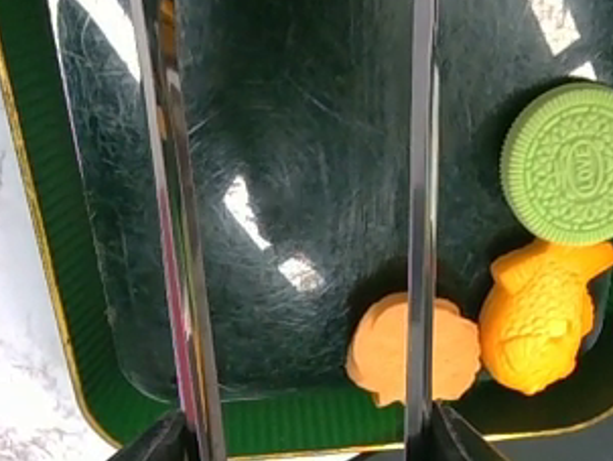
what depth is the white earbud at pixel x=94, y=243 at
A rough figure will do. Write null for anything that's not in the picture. null
